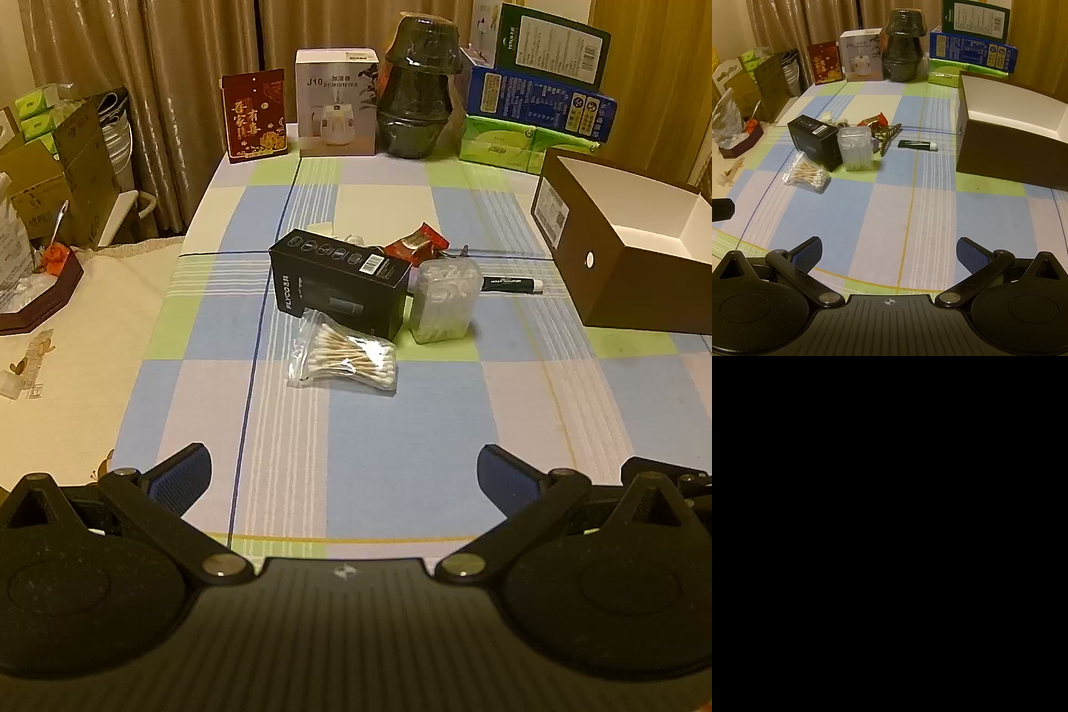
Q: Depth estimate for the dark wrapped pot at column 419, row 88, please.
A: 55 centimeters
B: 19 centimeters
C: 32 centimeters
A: A
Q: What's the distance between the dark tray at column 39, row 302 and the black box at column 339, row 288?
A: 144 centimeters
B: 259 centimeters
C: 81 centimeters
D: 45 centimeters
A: C
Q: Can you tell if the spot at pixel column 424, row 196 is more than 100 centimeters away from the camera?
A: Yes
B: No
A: B
